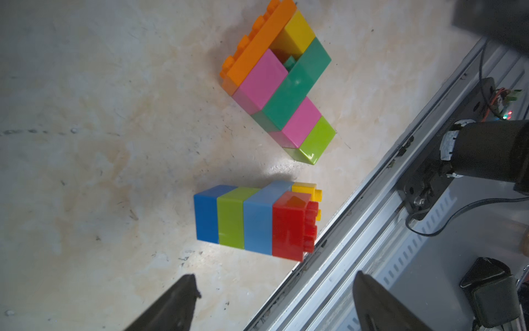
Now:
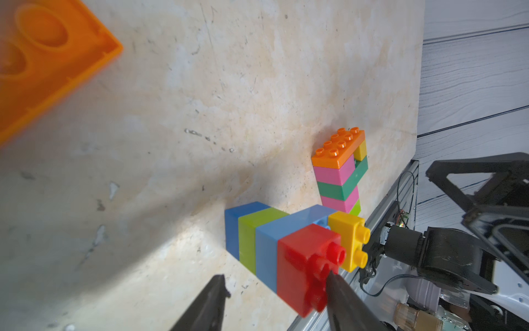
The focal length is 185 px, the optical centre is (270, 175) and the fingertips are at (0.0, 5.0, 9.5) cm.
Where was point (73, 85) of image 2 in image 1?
out of view
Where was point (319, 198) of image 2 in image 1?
[268, 136]
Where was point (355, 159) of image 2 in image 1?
[284, 55]
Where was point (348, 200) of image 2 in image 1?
[290, 127]
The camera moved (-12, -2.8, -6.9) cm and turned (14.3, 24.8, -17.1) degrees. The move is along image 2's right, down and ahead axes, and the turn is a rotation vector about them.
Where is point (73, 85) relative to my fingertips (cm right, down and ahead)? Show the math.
In image 1: out of view, so can't triangulate
Estimated depth ≈ 6.9 cm
Right of the camera ≈ -7.4 cm
Down from the camera ≈ -3.2 cm
Offset = (right, down, depth) − fingertips = (-7.4, -3.2, 6.9) − (0.0, 5.0, 9.5) = (-7.4, -8.2, -2.6) cm
Between the fingers? no
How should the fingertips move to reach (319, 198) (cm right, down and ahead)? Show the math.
In image 1: (268, 136)
Lens distortion: small
Corrected for the turn = (268, 136) rotated by (-14.3, -24.8, 17.1) degrees = (190, 170)
Disparity in x = 190 − 319 = -129 px
Pixels from centre = 190 − 270 = -80 px
Depth = (focal length × move right − pixels from centre × move ahead) / disparity = (185 × (-12) − (-80) × (-6.9)) / (-129) = (-2220 − 552) / (-129) = -2772 / (-129) = 21.5 cm
Right of the camera ≈ 5.7 cm
Down from the camera ≈ 2.5 cm
Offset = (right, down, depth) − fingertips = (5.7, 2.5, 21.5) − (0.0, 5.0, 9.5) = (5.7, -2.5, 12.0) cm
Between the fingers? no
